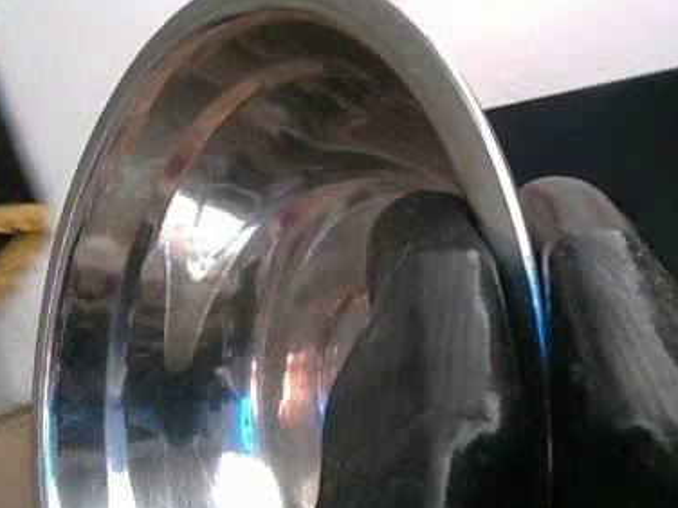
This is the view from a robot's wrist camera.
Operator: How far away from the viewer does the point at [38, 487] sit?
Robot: 6.6 in
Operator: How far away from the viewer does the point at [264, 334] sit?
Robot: 6.7 in
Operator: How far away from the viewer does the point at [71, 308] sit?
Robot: 6.8 in
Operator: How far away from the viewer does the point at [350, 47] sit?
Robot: 4.3 in
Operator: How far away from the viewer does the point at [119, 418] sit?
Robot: 7.0 in
